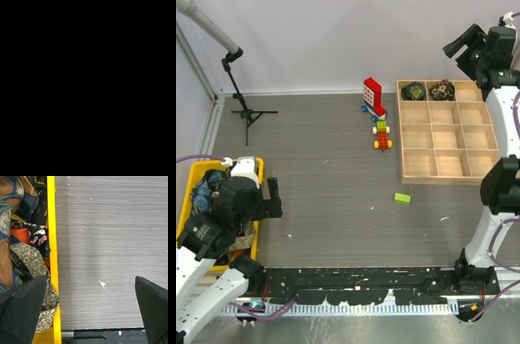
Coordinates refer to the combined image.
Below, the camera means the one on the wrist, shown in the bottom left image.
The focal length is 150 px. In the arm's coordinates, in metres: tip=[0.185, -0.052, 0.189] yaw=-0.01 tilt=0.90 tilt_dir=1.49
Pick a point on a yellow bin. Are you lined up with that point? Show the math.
Yellow bin: at (50, 228)
Spot straight below the gripper: (83, 271)
Offset right in the picture ≈ -0.059 m
Offset up in the picture ≈ 0.076 m
Picture right, in the arm's axes = (cos(yaw), sin(yaw)) = (cos(-0.01), sin(-0.01)) = (1.000, -0.010)
Picture up, in the arm's axes = (-sin(yaw), cos(yaw)) = (0.010, 1.000)
Move = offset right · picture right + offset up · picture up = -0.059 · (1.000, -0.010) + 0.076 · (0.010, 1.000) = (-0.058, 0.077) m
New position = tip + move = (0.185, -0.052) + (-0.058, 0.077) = (0.127, 0.025) m
Length of the move = √((-0.058)² + 0.077²) = 0.096 m
Lined up (within 0.02 m)? 0.096 ≥ 0.02, so no
